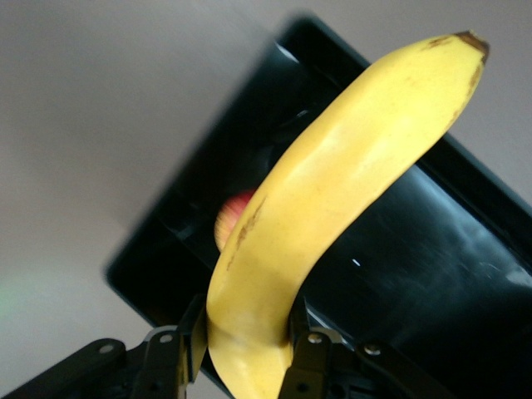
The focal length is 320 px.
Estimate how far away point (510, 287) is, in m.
0.275
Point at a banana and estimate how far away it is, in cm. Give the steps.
Position in the image: (332, 209)
Edges: (216, 370), (432, 37)
Size in the image = √((432 − 216)² + (370 − 37)²) = 397 px
Actual size ≈ 16.4 cm
Depth = focal length × actual size / size in the image = 320 × 16.4 / 397 = 13.2 cm
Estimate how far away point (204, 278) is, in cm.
33.5
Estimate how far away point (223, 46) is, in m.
0.289
